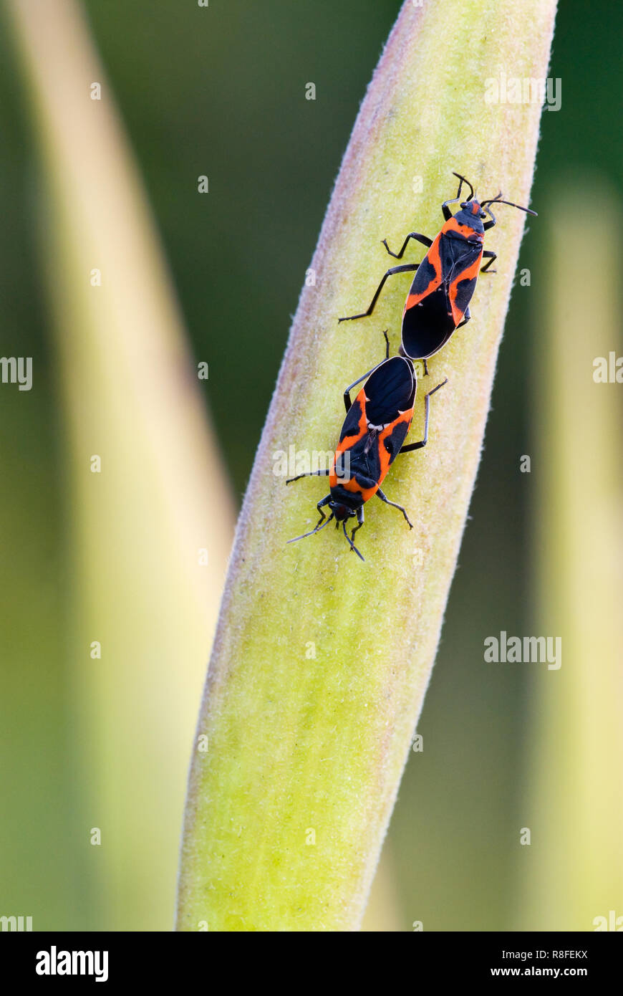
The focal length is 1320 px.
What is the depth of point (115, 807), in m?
0.098
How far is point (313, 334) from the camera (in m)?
0.077
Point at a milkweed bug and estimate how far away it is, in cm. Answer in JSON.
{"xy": [369, 442], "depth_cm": 8.4}
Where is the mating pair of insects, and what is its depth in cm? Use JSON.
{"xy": [396, 373], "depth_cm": 8.1}
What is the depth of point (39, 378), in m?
0.121
